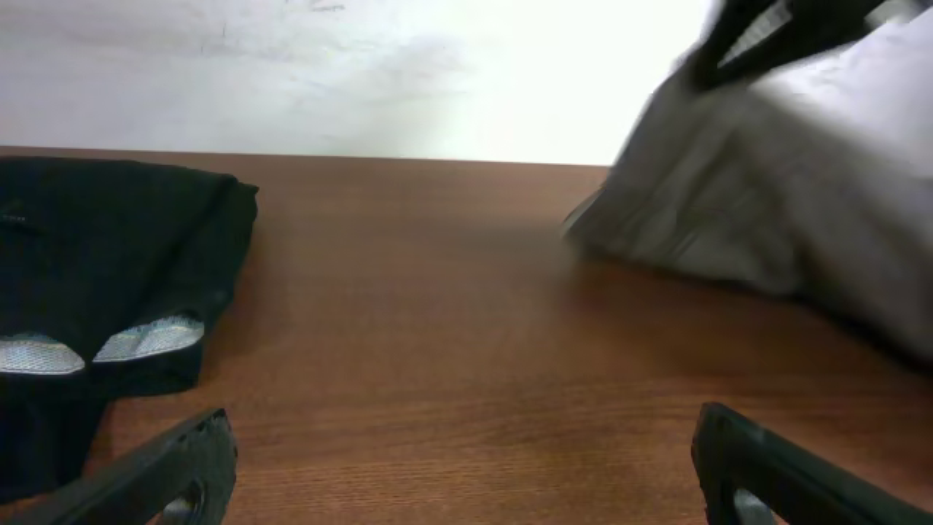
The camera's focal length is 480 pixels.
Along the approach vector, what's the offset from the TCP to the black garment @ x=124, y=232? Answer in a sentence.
In the pointing direction, the distance still to close between the jaws and the black garment @ x=124, y=232 is 22.2 centimetres.
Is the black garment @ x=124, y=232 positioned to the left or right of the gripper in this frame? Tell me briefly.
The black garment @ x=124, y=232 lies to the gripper's left.
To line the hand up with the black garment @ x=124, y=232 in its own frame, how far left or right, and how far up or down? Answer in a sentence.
It's 23.1 centimetres left and 4.8 centimetres down in the gripper's frame.
